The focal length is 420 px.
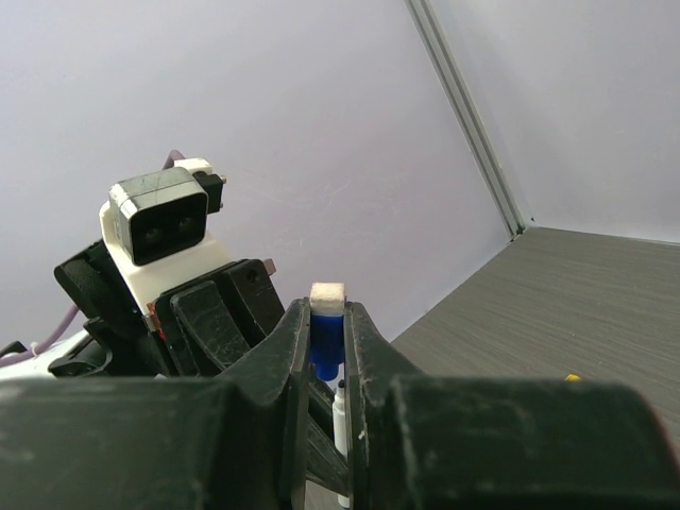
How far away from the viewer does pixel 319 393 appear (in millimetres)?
200

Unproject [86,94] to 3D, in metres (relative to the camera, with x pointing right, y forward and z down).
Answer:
(-0.377, 0.629, -0.253)

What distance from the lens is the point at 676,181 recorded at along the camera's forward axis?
60.7 centimetres

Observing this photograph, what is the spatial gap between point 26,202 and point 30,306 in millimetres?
163

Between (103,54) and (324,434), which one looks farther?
(103,54)

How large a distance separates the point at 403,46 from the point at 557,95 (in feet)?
0.969

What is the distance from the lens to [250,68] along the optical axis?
27.77 inches

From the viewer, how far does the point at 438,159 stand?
86.5 centimetres

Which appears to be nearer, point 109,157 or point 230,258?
point 230,258

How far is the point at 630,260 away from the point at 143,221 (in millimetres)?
736

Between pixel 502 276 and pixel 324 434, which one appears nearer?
pixel 324 434

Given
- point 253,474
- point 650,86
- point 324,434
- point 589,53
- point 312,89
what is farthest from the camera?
point 312,89

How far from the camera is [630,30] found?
539 millimetres

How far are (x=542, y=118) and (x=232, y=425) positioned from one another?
83.3cm

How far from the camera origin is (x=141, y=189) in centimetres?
20.3

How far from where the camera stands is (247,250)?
29.88 inches

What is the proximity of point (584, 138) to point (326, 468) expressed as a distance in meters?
0.714

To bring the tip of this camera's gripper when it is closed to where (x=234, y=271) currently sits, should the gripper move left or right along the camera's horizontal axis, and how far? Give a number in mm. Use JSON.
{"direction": "left", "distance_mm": 51}

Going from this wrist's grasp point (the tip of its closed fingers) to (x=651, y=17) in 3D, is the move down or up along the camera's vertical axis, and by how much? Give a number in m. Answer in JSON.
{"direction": "up", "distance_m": 0.317}

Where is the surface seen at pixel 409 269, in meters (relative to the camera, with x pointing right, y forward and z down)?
(0.160, 0.887, 0.020)

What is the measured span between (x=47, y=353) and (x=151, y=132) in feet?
1.362

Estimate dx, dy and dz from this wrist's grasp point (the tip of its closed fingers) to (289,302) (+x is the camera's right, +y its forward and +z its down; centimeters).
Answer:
(-8.4, 65.5, 6.4)

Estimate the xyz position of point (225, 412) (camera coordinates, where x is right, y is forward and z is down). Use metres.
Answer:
(-0.010, 0.038, 0.014)

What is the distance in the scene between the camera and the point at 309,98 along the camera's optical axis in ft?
2.462

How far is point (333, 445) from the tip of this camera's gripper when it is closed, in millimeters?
83

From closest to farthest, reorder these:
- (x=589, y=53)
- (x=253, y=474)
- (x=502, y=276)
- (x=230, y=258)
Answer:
(x=253, y=474)
(x=230, y=258)
(x=589, y=53)
(x=502, y=276)

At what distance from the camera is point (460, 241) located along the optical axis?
0.922m
